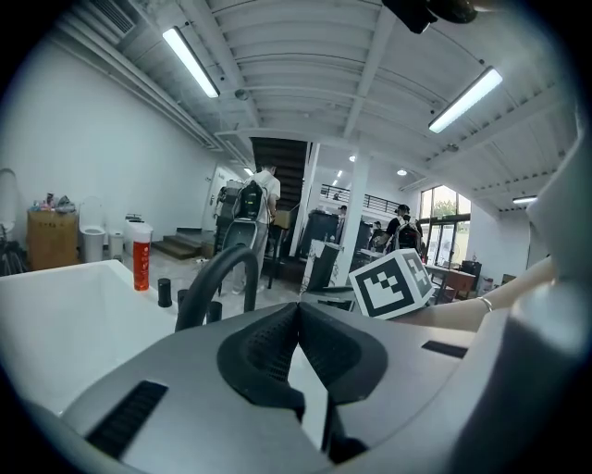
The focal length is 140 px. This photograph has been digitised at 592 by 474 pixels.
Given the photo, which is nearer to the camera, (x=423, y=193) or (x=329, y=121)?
(x=329, y=121)

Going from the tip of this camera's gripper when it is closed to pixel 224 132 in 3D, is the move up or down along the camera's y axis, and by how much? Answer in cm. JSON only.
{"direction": "up", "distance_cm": 267.0}

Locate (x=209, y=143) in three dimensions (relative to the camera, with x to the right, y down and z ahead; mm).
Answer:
(-2557, -2691, 3257)

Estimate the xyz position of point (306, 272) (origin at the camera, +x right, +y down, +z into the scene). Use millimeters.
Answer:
(148, 604, 2229)

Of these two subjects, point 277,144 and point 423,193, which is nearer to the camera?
point 277,144

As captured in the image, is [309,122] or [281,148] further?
[281,148]

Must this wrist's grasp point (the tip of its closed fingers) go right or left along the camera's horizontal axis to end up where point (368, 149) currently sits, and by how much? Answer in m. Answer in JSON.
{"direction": "right", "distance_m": 1.597}

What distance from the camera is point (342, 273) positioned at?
2703mm

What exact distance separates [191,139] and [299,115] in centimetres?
311.3

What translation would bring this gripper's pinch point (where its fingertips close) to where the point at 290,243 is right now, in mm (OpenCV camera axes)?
(-158, 140, 3069)

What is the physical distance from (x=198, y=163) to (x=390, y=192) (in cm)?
1122.6

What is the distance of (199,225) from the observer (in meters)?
4.505

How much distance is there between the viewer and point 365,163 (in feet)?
8.847

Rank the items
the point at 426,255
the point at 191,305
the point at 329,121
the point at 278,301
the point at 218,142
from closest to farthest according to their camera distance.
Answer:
the point at 191,305
the point at 278,301
the point at 329,121
the point at 218,142
the point at 426,255

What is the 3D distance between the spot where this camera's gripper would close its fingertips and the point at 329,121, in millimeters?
3580

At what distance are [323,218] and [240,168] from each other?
4.684m

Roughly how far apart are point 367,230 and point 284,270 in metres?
2.059

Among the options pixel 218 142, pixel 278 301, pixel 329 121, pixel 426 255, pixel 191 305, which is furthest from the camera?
pixel 426 255

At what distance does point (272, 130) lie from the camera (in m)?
2.800

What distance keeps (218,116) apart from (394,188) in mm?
11011

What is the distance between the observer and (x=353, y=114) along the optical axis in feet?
6.397

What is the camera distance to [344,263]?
270.1 centimetres

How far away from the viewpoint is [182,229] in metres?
3.730

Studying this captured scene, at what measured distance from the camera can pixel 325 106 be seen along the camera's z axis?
2.119 metres

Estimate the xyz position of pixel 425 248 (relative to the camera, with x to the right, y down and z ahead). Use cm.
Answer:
(810.0, 83.1, 703.0)

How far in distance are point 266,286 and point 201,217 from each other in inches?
158.83

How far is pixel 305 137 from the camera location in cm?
286.7
